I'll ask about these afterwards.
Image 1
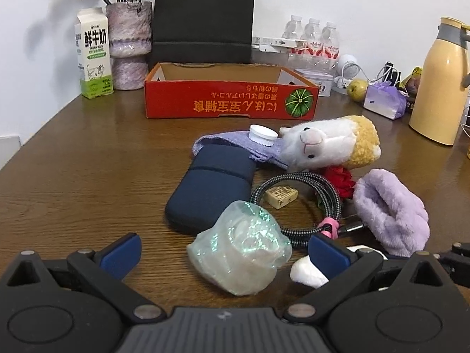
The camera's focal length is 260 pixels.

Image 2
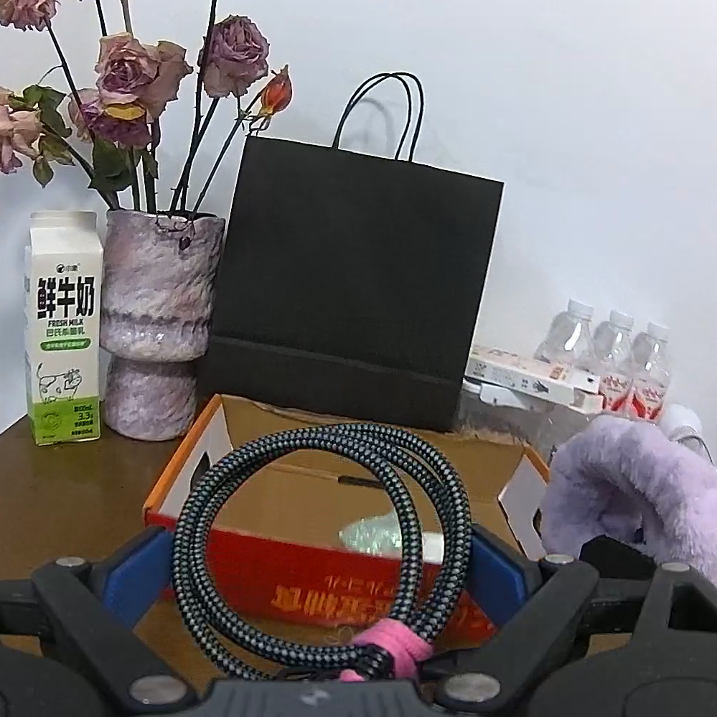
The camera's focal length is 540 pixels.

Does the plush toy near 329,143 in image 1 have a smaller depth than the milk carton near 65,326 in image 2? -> Yes
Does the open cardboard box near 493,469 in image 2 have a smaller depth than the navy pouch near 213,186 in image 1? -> No
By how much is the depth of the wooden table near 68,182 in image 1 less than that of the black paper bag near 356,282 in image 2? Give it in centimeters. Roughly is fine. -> 21 cm
